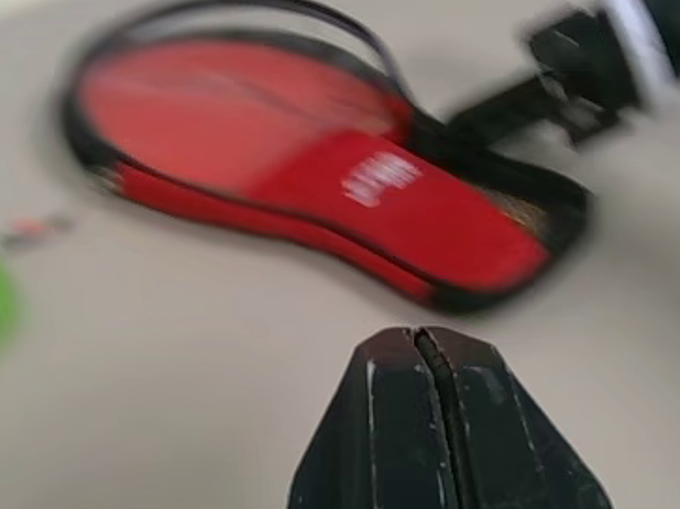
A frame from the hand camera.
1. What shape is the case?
It is shaped like a paddle, with a wide rounded end and a narrower end.
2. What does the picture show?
A blurry view of a red and black zippered case on a pale surface, with a dark gripper in the foreground and another black device at the upper right.
3. Find the depth of the case at pixel <315, 174>. [cm] No need to be exact. Reply in plain English.
It's about 33 cm away.
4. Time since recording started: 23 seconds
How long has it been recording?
23 seconds
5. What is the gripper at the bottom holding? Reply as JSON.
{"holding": null}
